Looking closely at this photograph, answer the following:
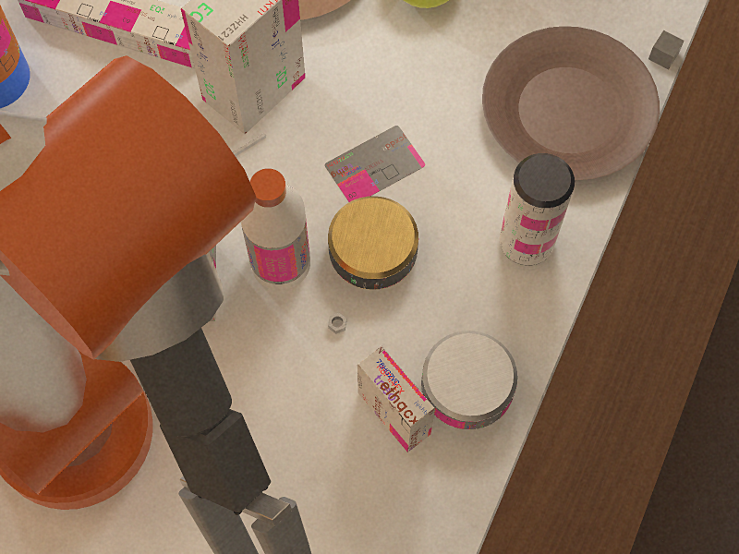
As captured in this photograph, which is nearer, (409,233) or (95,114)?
(95,114)

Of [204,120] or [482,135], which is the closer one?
[204,120]

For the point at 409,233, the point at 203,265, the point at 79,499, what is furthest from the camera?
the point at 409,233

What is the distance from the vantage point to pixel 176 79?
1.260 m

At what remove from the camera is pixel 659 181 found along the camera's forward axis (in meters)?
2.028

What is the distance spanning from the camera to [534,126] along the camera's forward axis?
1.234 metres

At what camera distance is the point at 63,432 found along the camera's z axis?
97.4cm

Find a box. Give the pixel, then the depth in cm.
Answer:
(245, 54), 112.4 cm

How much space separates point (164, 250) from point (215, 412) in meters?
0.122

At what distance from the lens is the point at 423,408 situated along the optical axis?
1039 mm

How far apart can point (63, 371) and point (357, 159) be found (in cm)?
42.7

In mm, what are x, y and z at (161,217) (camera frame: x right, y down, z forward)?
(-103, -29, 612)

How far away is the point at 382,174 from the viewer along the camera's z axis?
1.217 meters

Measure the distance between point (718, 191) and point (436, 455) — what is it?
3.563ft

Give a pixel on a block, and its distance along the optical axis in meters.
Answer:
(666, 50), 1.246 meters

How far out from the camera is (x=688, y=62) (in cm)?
211.6

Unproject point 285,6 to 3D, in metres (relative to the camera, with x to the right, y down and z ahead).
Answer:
(-0.076, -0.245, 1.125)

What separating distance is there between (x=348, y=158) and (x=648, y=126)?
296 mm

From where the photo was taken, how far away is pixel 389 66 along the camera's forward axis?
49.82 inches
